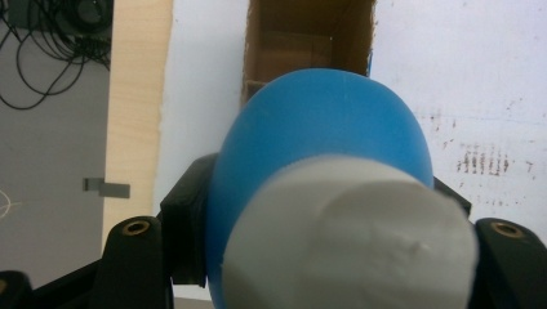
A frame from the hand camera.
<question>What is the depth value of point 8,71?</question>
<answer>103.1 cm</answer>
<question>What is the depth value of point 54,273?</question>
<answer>110.6 cm</answer>
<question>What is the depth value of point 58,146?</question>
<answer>106.2 cm</answer>
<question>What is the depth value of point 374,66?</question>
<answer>38.1 cm</answer>
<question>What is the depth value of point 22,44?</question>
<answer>102.0 cm</answer>
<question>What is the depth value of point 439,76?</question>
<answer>38.2 cm</answer>
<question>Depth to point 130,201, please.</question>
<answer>41.2 cm</answer>
